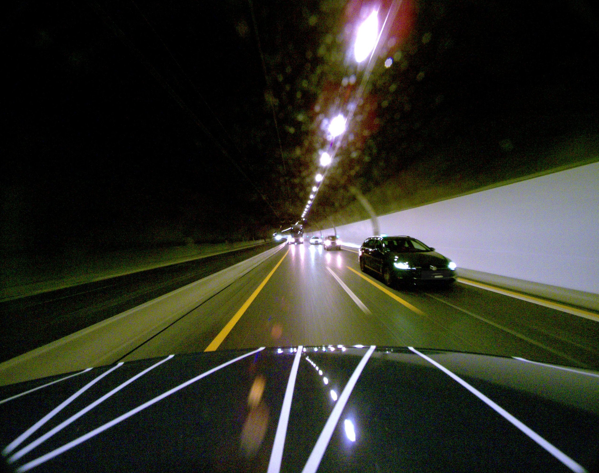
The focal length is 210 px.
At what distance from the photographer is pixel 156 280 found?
9.12 meters

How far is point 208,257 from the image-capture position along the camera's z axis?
1860 centimetres

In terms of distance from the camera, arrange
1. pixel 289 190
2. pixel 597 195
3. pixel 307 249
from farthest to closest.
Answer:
pixel 289 190 > pixel 307 249 > pixel 597 195

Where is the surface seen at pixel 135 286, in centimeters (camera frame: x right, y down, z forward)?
(-604, 185, 797)

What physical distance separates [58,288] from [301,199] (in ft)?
109

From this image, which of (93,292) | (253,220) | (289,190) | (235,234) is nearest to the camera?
(93,292)

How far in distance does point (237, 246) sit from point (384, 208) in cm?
2364

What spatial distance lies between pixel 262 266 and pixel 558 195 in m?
11.6

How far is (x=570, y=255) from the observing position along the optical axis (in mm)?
5441

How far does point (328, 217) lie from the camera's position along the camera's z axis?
4009 centimetres

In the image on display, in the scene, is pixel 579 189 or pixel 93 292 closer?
pixel 579 189

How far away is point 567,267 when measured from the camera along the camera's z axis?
5.46 m

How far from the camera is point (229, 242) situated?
98.9 ft

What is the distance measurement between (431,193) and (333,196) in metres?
15.4

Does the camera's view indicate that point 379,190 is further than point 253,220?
No

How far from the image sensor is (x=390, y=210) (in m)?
15.5

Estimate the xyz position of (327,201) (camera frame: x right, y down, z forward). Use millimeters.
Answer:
(4014, -4830, 30186)

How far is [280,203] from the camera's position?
136ft

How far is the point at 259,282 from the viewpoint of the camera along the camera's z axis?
7.99m

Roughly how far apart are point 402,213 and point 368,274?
7.78m

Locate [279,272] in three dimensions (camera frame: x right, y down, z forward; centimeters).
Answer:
(-92, 168, 993)

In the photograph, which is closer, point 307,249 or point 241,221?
point 307,249

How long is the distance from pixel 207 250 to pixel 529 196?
2316cm
